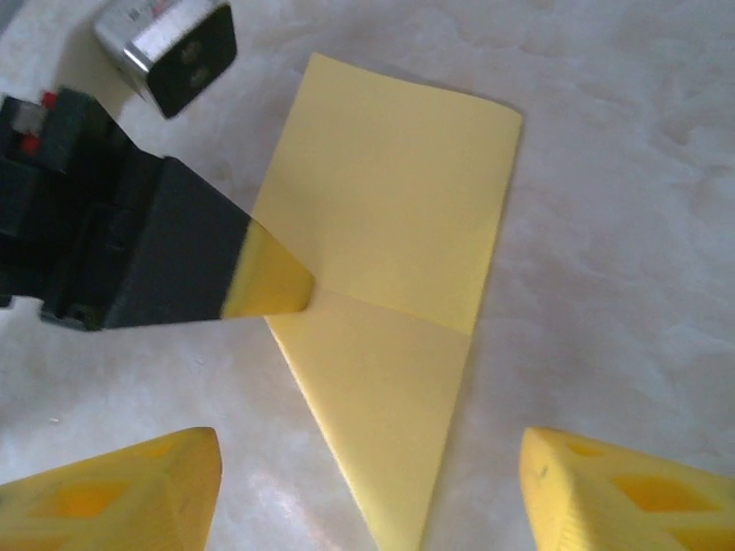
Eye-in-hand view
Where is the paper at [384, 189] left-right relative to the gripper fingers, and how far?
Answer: right 8 mm
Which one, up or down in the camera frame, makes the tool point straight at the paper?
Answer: up
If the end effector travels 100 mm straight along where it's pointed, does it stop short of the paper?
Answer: yes
